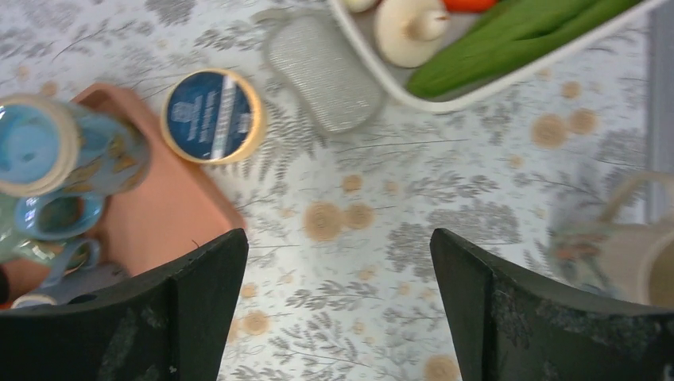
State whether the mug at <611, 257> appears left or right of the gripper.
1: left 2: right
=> 2
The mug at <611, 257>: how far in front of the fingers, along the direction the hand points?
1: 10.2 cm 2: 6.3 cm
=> 2
